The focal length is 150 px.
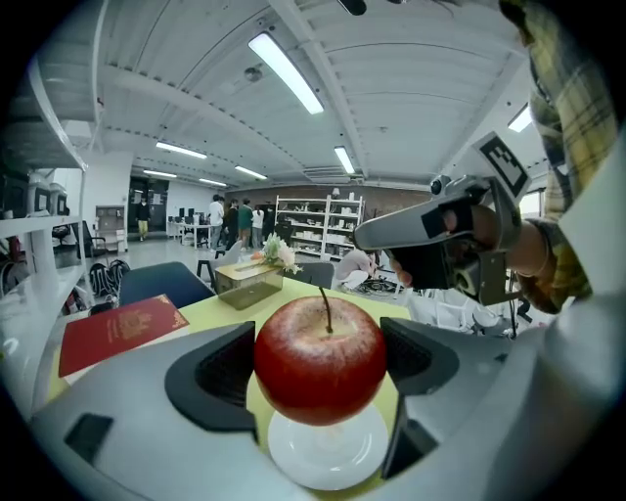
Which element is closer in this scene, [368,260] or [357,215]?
[368,260]

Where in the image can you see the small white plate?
(327,452)

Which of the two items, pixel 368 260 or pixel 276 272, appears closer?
pixel 276 272

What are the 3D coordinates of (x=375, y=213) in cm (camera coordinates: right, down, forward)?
(181.0, -108.8, 420.4)

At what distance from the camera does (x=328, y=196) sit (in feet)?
14.097

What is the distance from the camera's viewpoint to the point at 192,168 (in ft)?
13.936

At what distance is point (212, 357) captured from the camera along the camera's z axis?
59mm

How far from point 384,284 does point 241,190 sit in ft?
20.889

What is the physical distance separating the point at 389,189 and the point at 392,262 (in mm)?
4856

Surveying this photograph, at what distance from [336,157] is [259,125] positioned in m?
2.016

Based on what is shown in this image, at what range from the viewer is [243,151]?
333.7 cm

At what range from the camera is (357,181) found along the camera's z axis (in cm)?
421.2

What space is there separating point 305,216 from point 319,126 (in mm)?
2930

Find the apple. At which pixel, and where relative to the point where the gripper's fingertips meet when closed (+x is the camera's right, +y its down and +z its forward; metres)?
(320, 361), offset (-0.005, 0.012, -0.036)

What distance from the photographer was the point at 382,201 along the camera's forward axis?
13.536ft

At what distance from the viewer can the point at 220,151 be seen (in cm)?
322.3

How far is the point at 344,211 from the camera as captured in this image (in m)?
4.384

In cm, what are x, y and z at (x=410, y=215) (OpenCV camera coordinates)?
(7.5, -2.7, 10.3)

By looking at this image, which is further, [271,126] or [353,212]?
[353,212]
